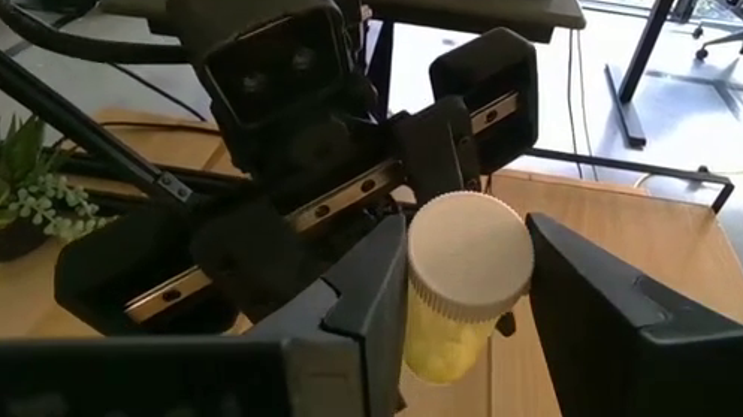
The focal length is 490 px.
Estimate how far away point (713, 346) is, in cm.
4.8
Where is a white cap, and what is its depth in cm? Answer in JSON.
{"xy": [470, 241], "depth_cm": 9.7}
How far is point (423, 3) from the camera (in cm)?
73.8
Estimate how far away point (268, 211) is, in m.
0.155
